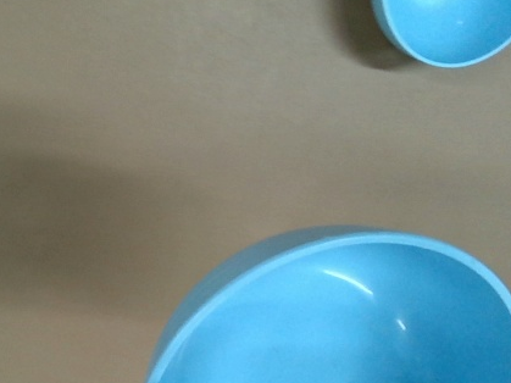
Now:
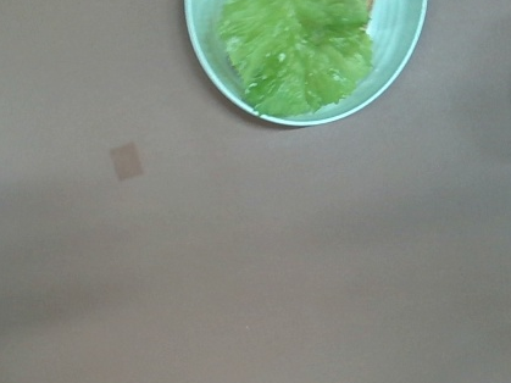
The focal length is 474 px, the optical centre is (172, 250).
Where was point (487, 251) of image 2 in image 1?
[240, 145]
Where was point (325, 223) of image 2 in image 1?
[63, 36]
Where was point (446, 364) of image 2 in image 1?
[168, 259]
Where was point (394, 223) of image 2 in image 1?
[146, 70]
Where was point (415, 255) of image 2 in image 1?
[161, 118]
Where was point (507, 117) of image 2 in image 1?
out of view
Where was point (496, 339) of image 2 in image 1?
[227, 249]
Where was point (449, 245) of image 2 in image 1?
[202, 122]
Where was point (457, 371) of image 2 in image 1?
[178, 271]
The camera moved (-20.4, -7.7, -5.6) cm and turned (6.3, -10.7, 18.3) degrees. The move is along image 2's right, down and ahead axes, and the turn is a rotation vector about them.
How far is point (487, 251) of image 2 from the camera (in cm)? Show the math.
In image 1: (240, 145)
Lens distortion: small
Without the rotation = (240, 145) rotated by (-6.3, 10.7, -18.3) degrees = (300, 165)
Disparity in x = 300 - 487 = -187 px
Pixels from centre = 300 - 172 = 128 px
Depth = (focal length × move right - pixels from centre × move ahead) / disparity = (474 × (-20.4) - 128 × (-5.6)) / (-187) = (-9669.6 - (-716.8)) / (-187) = -8952.8 / (-187) = 47.9 cm
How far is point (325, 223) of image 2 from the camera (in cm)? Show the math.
In image 1: (63, 36)
Lens distortion: small
Without the rotation = (63, 36) rotated by (-6.3, 10.7, -18.3) degrees = (106, 129)
Disparity in x = 106 - 325 = -219 px
Pixels from centre = 106 - 172 = -66 px
Depth = (focal length × move right - pixels from centre × move ahead) / disparity = (474 × (-20.4) - (-66) × (-5.6)) / (-219) = (-9669.6 - 369.6) / (-219) = -10039.2 / (-219) = 45.8 cm
